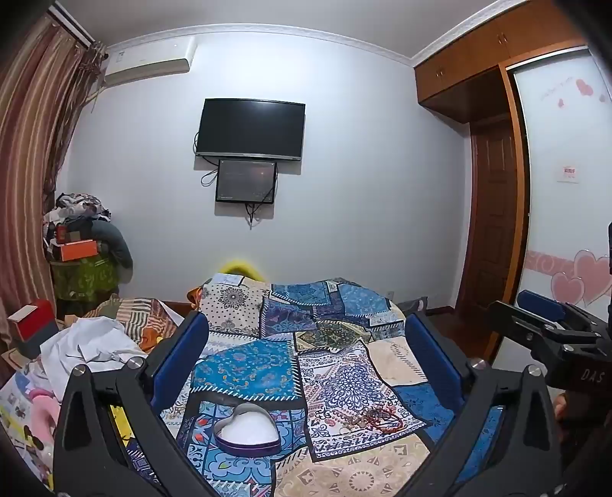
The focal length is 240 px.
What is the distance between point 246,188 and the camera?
58.43 inches

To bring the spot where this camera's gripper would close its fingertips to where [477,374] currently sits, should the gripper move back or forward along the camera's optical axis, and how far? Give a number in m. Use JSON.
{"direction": "back", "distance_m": 0.073}

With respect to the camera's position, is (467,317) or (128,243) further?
(467,317)

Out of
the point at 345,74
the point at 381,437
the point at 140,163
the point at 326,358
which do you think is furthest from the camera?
the point at 345,74

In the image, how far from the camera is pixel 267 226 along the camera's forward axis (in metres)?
1.633

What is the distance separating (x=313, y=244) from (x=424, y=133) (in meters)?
1.448

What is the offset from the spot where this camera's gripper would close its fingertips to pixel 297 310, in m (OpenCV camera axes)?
(-0.034, 0.208, 0.740)

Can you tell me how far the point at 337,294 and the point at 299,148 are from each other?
1.037 meters

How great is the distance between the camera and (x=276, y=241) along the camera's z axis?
1.663 meters

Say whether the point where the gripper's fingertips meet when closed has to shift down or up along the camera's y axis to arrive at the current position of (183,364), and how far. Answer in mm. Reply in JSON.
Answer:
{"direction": "down", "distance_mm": 18}

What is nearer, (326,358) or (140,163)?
(326,358)

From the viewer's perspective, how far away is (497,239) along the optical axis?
5.084ft

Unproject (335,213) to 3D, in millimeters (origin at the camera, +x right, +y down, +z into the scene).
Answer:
(209, -245, 1717)

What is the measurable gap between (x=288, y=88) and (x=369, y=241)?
136.4 centimetres

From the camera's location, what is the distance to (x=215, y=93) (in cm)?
138.6

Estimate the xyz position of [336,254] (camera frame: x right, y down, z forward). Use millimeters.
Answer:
(226, 58, 1772)

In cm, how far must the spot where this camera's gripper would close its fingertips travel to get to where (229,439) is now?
29.2

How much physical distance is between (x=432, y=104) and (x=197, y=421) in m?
2.525

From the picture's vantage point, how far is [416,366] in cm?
45.4

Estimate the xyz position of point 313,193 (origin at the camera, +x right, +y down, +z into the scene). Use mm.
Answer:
(50, -382, 1663)

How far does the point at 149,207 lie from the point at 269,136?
39.64 inches

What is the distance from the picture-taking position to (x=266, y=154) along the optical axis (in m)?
1.478

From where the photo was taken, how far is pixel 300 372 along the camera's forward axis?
45.4cm

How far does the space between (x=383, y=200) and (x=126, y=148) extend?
2.092 metres

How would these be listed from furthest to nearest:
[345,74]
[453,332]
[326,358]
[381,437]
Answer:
1. [453,332]
2. [345,74]
3. [326,358]
4. [381,437]

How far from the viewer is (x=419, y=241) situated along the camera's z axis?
75.47 inches

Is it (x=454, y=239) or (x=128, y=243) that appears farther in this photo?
(x=454, y=239)
